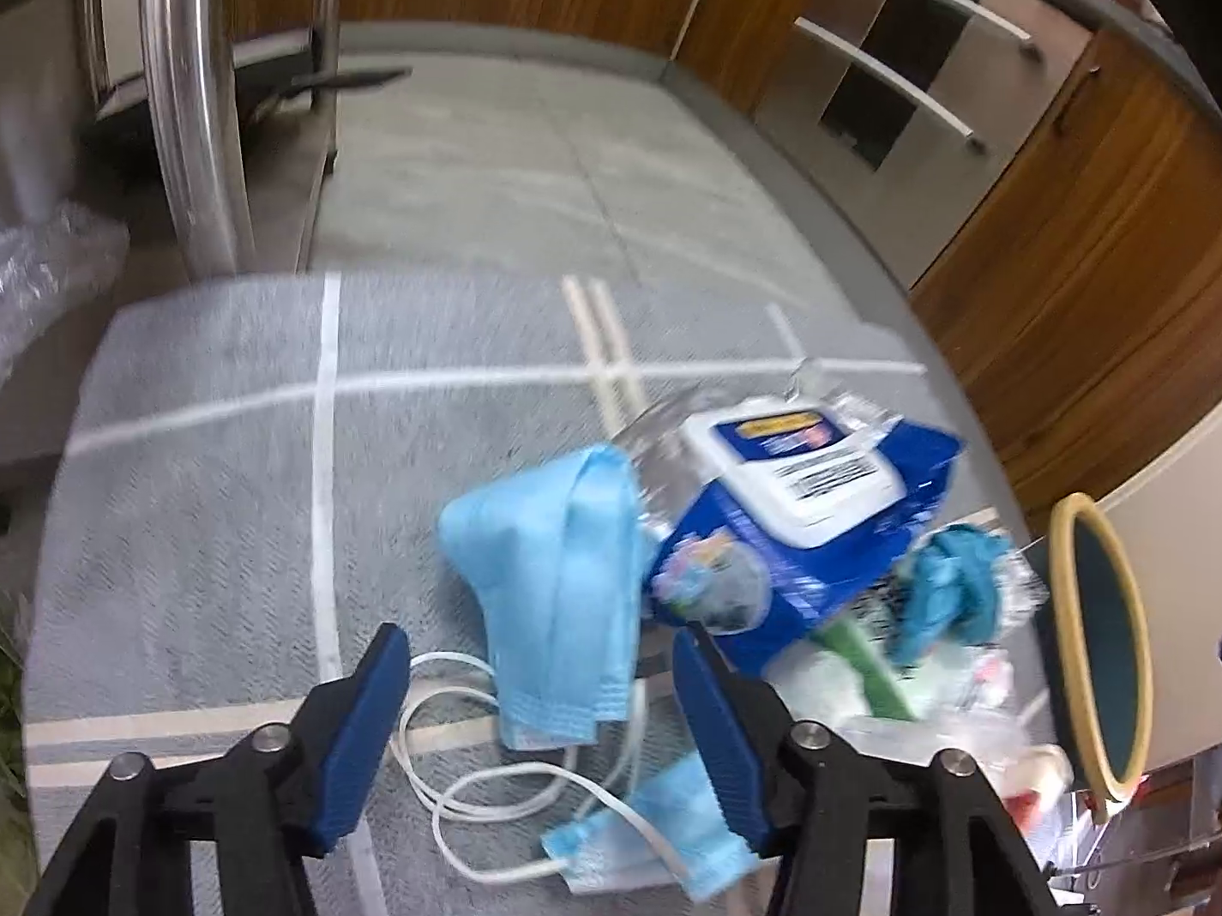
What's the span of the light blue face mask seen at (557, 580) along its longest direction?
7.0cm
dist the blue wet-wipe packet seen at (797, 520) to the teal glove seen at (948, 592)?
7.0cm
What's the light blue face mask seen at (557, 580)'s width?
4.5cm
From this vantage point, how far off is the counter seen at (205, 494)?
16.0cm
